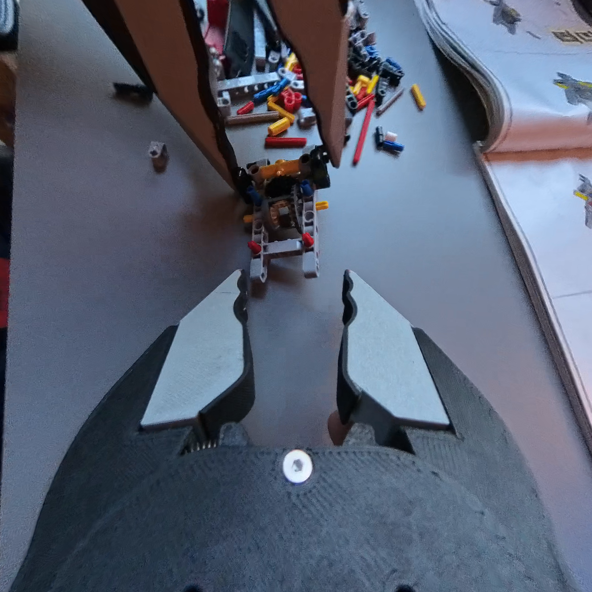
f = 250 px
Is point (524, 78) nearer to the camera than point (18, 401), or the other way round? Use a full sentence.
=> Comparing point (18, 401) and point (524, 78), the smaller distance from the camera belongs to point (18, 401).
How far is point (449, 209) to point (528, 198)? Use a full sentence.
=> The segment joining point (449, 209) and point (528, 198) has a length of 7.0 centimeters.
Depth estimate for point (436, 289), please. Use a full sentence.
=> Point (436, 289) is at a depth of 17.6 centimeters.
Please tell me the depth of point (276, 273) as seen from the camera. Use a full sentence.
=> Point (276, 273) appears at a camera distance of 16.2 centimeters.
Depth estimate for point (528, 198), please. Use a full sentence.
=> Along the camera's viewing axis, point (528, 198) is 20.1 centimeters out.
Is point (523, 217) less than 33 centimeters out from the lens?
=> yes
